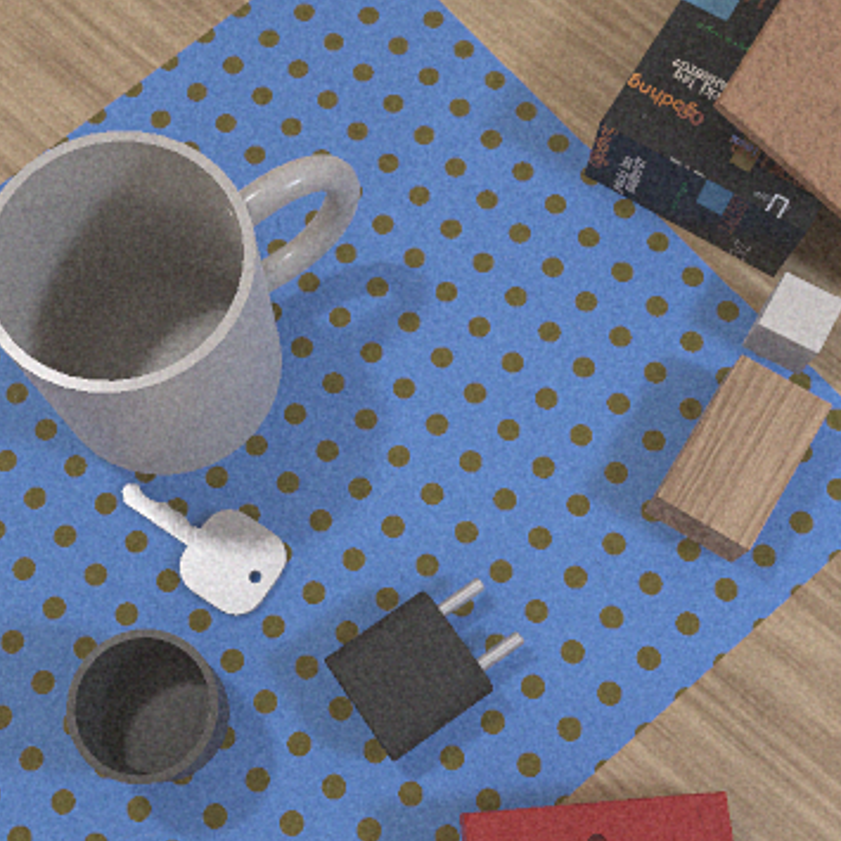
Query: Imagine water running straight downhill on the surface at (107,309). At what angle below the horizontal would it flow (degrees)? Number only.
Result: 0
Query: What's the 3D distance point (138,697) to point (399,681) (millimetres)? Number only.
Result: 76
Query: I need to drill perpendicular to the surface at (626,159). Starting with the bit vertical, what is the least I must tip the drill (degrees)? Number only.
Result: 90
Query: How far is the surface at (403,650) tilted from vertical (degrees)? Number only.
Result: 90
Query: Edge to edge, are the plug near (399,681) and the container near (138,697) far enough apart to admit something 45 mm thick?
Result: no
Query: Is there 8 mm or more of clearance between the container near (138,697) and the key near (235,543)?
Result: yes
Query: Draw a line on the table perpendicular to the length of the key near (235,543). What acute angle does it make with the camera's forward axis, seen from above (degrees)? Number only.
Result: 33
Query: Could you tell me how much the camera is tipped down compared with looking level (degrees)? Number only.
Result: 73
